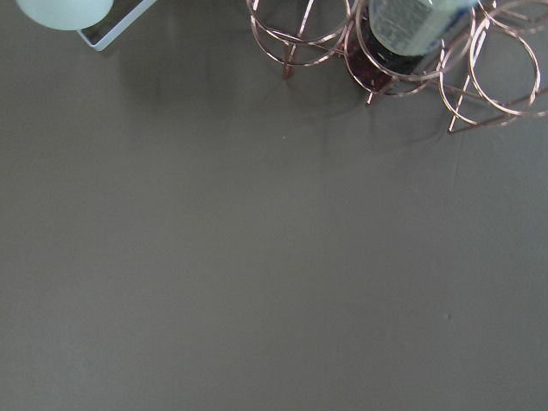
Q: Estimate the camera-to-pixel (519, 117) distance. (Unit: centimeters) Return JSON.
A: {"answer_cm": 43.1}
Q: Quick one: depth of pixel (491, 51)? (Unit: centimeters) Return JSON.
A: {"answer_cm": 42.7}
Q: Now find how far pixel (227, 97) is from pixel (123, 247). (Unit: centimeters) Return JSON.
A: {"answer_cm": 20.3}
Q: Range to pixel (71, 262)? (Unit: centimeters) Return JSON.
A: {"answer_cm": 45.2}
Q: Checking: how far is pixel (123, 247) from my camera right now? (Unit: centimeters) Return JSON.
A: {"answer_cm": 45.0}
